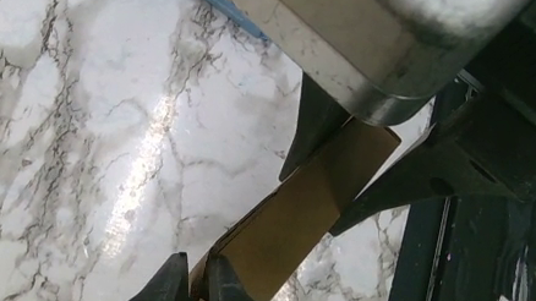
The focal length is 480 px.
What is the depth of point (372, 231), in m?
0.358
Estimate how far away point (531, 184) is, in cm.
10.2
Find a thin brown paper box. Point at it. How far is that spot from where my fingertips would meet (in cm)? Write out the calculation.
Where the fingertips would meet: pixel (198, 265), depth ≈ 14.9 cm
Thin brown paper box: pixel (266, 247), depth ≈ 17.1 cm
Forward = object depth - fingertip depth = 17.1 - 14.9 = 2.2 cm
Right of the fingertips ≈ 2.3 cm
Down from the fingertips ≈ -0.4 cm
Total distance = sqrt(forward^2 + right^2 + down^2) = sqrt(2.2^2 + 2.3^2 + (-0.4)^2) = 3.2 cm
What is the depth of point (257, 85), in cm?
37.6
